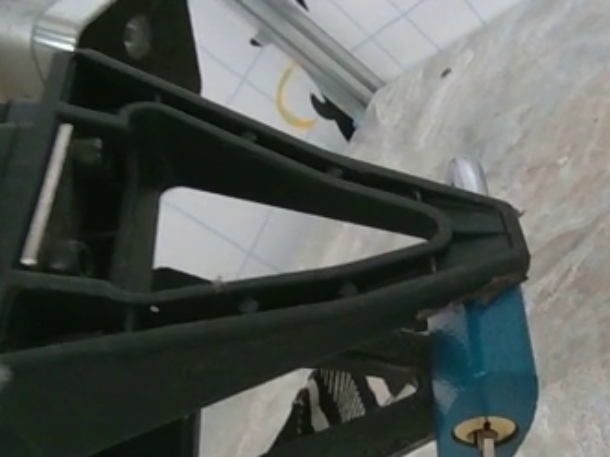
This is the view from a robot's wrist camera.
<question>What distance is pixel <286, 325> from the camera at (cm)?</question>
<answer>approximately 9.7 cm</answer>
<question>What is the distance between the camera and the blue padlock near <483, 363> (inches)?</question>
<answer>approximately 4.1 in</answer>
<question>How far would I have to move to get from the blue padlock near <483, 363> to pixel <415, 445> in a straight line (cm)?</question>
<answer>approximately 4.0 cm</answer>
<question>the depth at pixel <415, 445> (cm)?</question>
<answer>approximately 13.7 cm</answer>
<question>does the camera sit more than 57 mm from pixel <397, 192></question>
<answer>yes</answer>
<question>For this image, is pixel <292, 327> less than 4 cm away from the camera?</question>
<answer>no</answer>
